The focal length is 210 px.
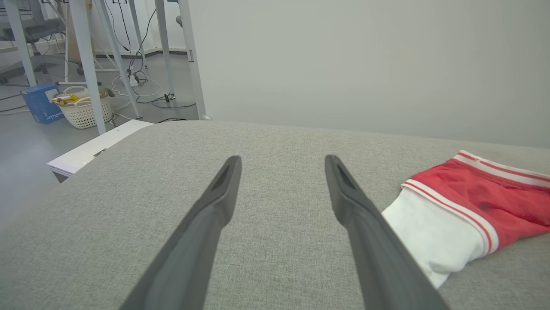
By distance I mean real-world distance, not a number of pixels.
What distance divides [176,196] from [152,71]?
241.4 centimetres

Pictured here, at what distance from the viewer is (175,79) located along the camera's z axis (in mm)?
1950

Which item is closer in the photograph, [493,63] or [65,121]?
[493,63]

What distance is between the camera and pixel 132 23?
2.263 m

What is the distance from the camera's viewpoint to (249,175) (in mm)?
287

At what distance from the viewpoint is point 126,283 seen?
0.175 meters

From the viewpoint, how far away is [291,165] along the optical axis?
0.308m

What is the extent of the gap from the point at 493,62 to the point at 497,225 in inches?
21.20

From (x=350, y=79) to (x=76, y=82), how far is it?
222.5cm

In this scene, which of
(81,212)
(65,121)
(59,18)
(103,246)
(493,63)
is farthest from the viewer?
(59,18)

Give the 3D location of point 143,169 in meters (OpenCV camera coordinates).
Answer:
(-0.193, 0.032, 0.303)

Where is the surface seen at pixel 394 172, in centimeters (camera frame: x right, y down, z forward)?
(17.2, 3.5, 29.8)

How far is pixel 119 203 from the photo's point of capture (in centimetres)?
24.9

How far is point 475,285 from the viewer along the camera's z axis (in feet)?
0.571

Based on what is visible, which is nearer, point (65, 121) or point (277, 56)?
point (277, 56)

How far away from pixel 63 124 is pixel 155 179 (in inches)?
56.35

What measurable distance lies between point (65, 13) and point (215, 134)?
96.41 inches

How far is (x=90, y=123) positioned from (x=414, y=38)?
1503mm

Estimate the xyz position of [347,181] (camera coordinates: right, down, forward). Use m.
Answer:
(0.030, 0.014, 0.087)

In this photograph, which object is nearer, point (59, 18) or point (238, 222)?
point (238, 222)

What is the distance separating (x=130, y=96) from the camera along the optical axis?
1.201 meters

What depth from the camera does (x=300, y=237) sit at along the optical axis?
212mm

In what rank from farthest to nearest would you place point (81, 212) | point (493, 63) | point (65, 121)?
point (65, 121) > point (493, 63) > point (81, 212)
